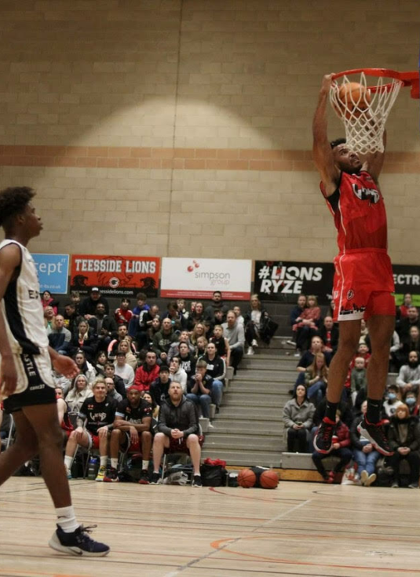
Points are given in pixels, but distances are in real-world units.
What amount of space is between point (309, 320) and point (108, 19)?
9460 mm

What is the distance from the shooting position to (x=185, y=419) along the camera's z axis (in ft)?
44.3

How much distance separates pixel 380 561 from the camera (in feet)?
17.1

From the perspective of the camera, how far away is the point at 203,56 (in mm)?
20812

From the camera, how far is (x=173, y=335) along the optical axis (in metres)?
17.5

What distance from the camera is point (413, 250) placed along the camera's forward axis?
19719 millimetres

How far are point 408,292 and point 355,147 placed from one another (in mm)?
12659

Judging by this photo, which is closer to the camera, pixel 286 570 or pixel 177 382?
pixel 286 570

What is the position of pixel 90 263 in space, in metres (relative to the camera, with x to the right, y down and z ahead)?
(-2.96, -0.62, 20.78)

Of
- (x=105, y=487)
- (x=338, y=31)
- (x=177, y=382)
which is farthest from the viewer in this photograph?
(x=338, y=31)

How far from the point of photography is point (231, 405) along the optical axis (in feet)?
54.5

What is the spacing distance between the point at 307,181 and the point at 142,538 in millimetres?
15127

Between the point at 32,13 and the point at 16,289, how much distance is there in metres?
18.5

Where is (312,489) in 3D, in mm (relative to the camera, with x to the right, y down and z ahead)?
(1530, 3013, 12547)

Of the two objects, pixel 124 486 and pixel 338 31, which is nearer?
pixel 124 486

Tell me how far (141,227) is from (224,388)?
219 inches

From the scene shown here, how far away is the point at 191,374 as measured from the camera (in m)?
16.2

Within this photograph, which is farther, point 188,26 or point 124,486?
point 188,26

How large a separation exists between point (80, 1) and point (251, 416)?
39.3 ft

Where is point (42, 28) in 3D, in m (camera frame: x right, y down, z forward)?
(-4.30, -6.68, 21.50)

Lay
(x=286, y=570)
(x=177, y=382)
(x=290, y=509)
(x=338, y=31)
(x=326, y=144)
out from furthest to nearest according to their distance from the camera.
(x=338, y=31)
(x=177, y=382)
(x=290, y=509)
(x=326, y=144)
(x=286, y=570)

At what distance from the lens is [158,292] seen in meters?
20.4

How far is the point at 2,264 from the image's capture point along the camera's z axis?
4.74 m
